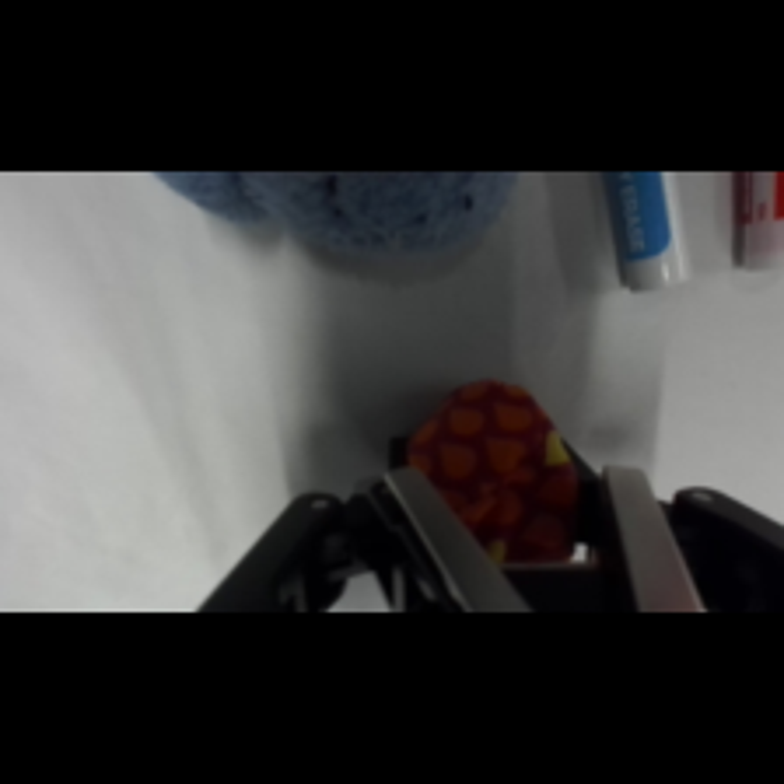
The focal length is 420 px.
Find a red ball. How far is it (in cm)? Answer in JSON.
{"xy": [495, 463], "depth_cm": 12.1}
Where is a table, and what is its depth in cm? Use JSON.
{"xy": [159, 386], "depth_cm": 15.7}
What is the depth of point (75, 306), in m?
0.15
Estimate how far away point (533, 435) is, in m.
0.12
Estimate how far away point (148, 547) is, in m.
0.17
